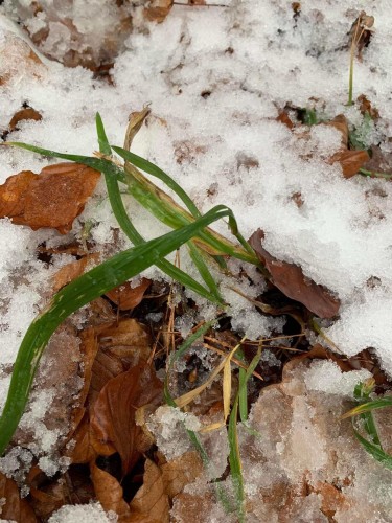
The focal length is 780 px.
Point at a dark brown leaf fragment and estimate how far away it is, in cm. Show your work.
Location: (123, 412)
Endpoints: (111, 452), (140, 363)
Apparent size = √((140 − 111)² + (452 − 363)²) = 94 px
True size ≈ 4.6 cm
Distance = focal length × true size / apparent size = 780 × 4.6 / 94 = 38.2 cm
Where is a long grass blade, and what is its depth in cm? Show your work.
Location: (132, 228)
Endpoints: (96, 115), (220, 303)
Apparent size = √((220 − 96)² + (303 − 115)²) = 225 px
True size ≈ 11.5 cm
Distance = focal length × true size / apparent size = 780 × 11.5 / 225 = 39.9 cm
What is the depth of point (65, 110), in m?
0.45
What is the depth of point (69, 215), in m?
0.41
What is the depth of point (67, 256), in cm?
40.6
